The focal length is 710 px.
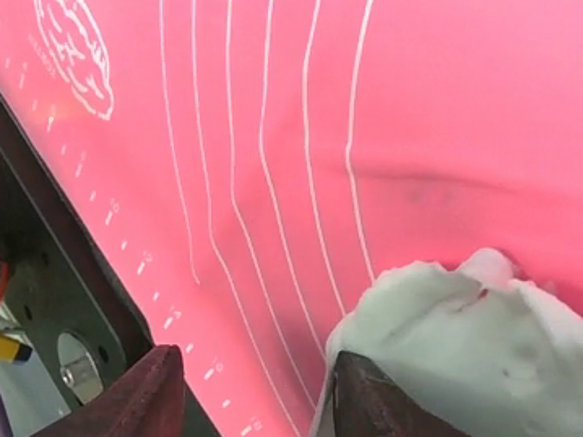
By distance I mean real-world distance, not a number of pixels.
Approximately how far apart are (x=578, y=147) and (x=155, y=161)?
115 mm

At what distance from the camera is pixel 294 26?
0.139m

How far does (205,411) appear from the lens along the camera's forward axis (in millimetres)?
209

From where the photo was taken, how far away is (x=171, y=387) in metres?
0.122

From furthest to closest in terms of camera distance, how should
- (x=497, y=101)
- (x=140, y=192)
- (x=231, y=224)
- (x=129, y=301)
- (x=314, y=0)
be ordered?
(x=129, y=301) → (x=140, y=192) → (x=231, y=224) → (x=314, y=0) → (x=497, y=101)

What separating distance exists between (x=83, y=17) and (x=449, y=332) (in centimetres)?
13.2

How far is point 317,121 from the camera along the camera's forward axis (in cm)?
14.2

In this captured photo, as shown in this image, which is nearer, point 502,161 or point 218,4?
point 502,161

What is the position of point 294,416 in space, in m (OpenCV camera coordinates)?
(0.001, 0.051, 0.177)

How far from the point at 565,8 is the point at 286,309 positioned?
3.59 inches

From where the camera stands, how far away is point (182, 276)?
0.195 meters

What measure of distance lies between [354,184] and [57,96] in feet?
0.393

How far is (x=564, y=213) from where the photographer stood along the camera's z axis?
10.9 cm

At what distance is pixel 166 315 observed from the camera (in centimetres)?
20.9

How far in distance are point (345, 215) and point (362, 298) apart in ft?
0.058

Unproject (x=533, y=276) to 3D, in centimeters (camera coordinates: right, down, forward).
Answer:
(3.9, 1.0, 11.5)

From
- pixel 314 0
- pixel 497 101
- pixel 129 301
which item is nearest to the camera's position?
pixel 497 101

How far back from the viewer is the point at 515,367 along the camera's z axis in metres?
0.116

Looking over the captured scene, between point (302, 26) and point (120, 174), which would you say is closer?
point (302, 26)

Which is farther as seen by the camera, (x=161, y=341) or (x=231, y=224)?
(x=161, y=341)

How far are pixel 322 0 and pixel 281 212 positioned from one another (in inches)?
1.82

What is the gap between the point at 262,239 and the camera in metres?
0.165

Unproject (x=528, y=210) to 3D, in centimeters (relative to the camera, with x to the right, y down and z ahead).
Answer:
(3.8, -0.1, 11.3)
